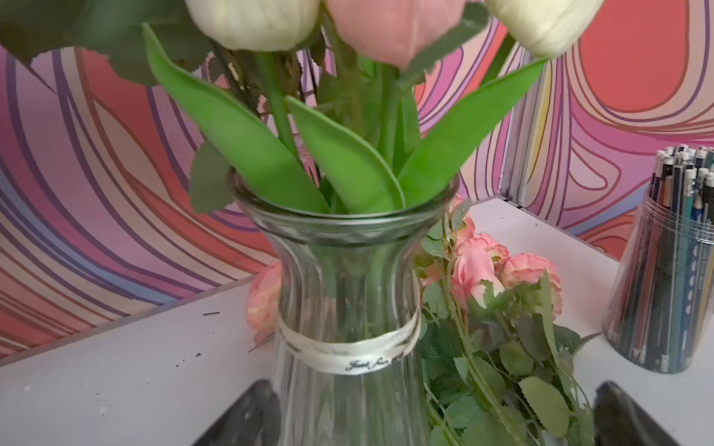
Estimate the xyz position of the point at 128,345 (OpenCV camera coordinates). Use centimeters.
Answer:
(-19.3, 9.7, 39.7)

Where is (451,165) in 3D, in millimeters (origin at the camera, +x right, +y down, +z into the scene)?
(38, -22, 149)

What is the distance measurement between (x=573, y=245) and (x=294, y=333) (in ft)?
1.553

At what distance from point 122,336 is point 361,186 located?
14.05 inches

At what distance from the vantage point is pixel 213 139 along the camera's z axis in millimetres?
131

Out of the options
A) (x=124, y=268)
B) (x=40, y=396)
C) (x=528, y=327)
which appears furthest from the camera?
(x=124, y=268)

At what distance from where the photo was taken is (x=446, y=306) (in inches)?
13.54

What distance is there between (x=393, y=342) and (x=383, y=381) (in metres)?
0.023

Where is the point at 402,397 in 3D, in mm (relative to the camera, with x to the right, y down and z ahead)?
(26, 84, 210)

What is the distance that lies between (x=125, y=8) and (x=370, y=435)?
20.2 centimetres

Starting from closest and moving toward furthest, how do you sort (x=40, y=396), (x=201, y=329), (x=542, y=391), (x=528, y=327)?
(x=542, y=391) < (x=528, y=327) < (x=40, y=396) < (x=201, y=329)

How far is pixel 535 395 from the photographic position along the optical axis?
0.868 feet

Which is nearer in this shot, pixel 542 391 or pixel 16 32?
pixel 16 32

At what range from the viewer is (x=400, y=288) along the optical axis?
0.575 ft

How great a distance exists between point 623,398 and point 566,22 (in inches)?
4.00

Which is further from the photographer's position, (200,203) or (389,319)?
(200,203)

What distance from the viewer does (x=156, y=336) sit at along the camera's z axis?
0.404 m

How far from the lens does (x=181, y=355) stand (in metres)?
0.385

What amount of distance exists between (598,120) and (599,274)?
0.229 meters

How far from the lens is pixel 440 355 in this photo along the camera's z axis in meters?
0.317

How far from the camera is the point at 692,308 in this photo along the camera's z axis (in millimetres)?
304

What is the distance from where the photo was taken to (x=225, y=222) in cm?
46.9

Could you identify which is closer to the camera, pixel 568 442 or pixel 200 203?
pixel 200 203
